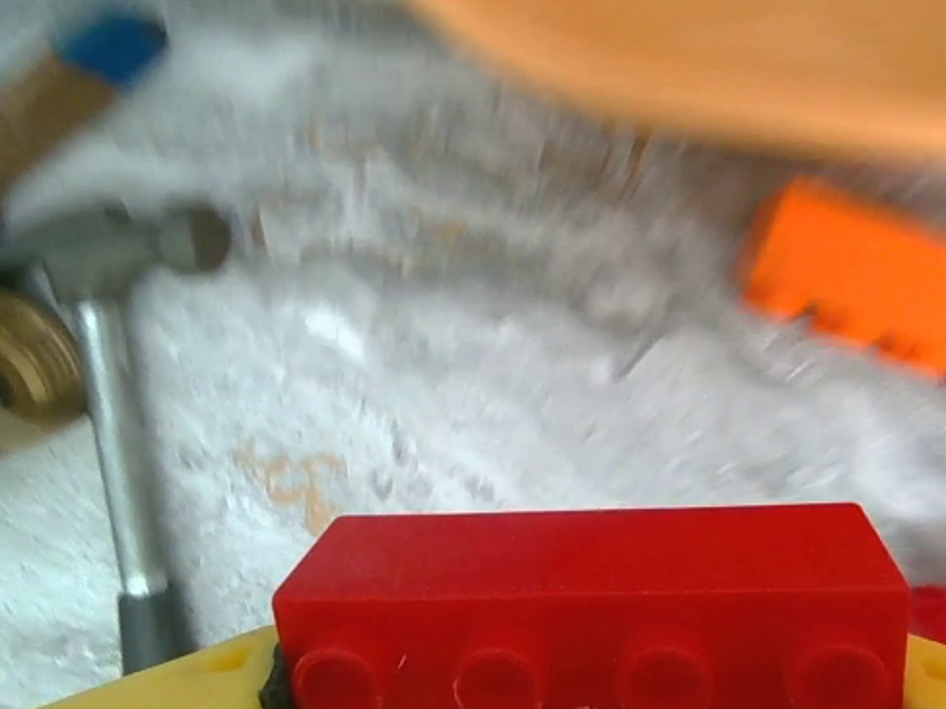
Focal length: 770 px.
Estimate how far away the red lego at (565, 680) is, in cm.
7.3
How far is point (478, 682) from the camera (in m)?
0.072
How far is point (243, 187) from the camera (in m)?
0.177
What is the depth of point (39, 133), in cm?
16.6
